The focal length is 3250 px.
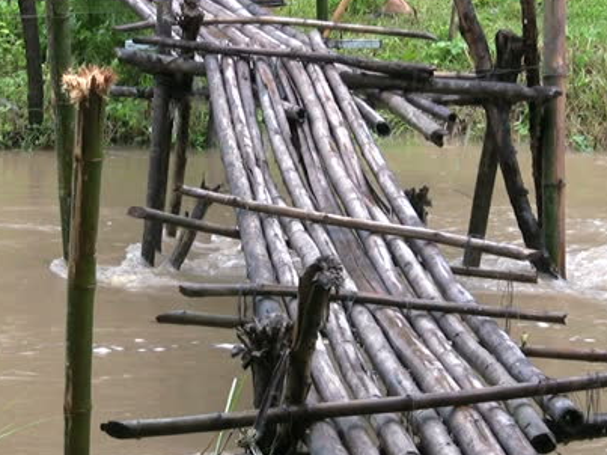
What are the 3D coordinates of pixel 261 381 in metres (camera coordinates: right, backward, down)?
(-0.11, -8.10, 0.39)

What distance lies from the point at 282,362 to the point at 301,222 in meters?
3.83

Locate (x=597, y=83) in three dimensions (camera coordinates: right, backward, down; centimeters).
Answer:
(199, -2199, -97)

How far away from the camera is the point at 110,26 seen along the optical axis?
68.8 ft

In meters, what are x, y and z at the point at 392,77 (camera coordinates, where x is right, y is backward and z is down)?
(0.38, -14.00, -0.65)

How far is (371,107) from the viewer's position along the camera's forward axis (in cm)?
1561

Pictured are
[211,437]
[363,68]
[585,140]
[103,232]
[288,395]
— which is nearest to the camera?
[288,395]

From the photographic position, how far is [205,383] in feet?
39.8

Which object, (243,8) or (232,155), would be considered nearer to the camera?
(232,155)

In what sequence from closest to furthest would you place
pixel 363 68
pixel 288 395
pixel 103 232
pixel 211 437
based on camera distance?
pixel 288 395 → pixel 211 437 → pixel 363 68 → pixel 103 232

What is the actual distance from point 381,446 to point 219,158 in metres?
11.8

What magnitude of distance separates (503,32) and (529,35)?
20 centimetres

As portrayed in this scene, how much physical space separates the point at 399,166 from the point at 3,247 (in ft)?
16.4

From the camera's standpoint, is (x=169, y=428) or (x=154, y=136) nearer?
(x=169, y=428)

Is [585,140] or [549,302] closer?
[549,302]

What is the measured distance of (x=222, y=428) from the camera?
8443mm

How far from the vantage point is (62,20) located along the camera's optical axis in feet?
42.3

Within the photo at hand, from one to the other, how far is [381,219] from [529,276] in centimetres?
62

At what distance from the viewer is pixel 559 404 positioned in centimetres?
874

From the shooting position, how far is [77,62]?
835 inches

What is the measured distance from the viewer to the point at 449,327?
10133mm

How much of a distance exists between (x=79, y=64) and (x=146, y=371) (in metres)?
8.74

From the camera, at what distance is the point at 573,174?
2021cm
